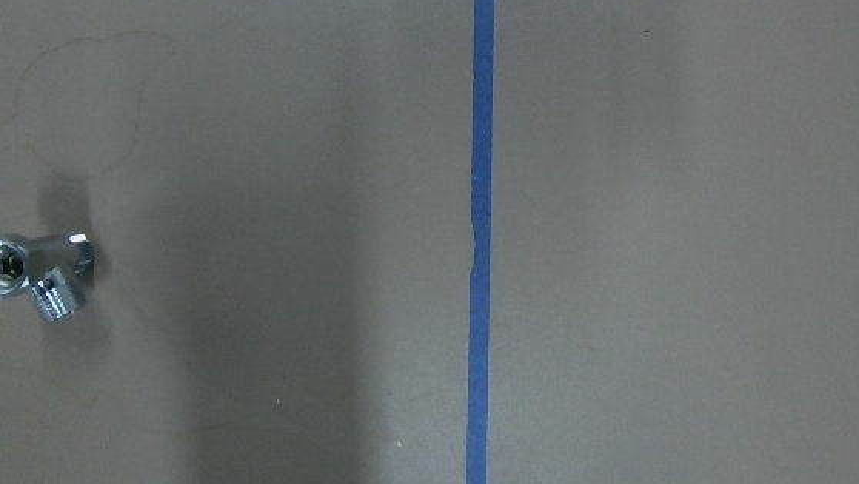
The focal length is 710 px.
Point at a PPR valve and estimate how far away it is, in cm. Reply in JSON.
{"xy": [50, 267], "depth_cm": 31.1}
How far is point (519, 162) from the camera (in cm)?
35.7
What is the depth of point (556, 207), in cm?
35.8
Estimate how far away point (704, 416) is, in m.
0.362
